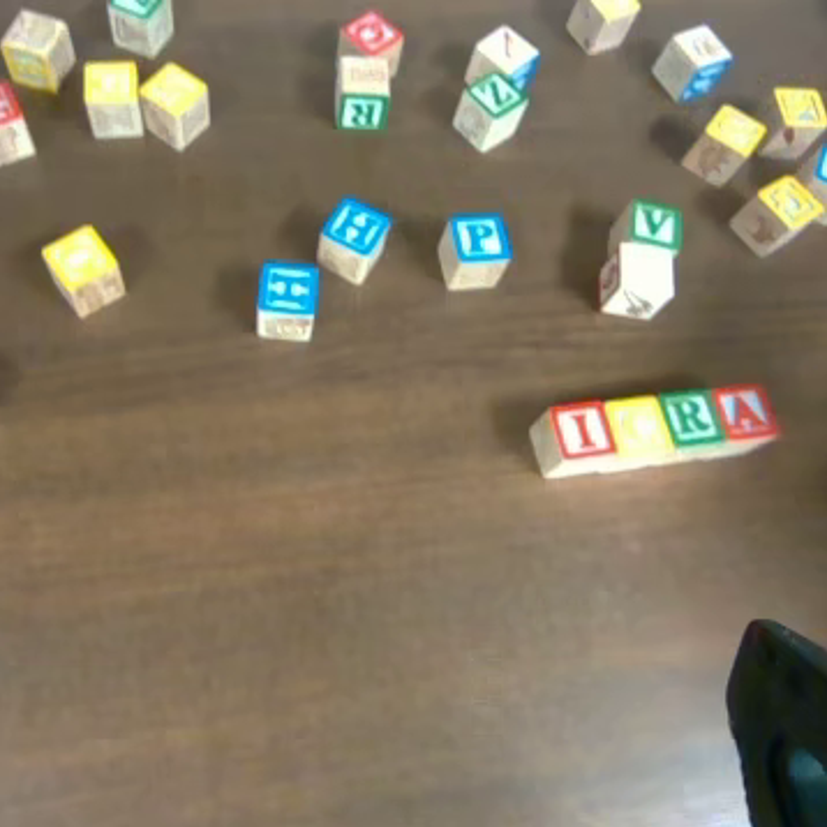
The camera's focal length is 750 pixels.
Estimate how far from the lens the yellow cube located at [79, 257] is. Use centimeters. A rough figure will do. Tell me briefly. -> Around 40 centimetres.
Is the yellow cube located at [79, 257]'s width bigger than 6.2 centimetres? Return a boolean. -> false
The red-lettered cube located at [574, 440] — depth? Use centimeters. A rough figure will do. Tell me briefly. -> Approximately 38 centimetres.
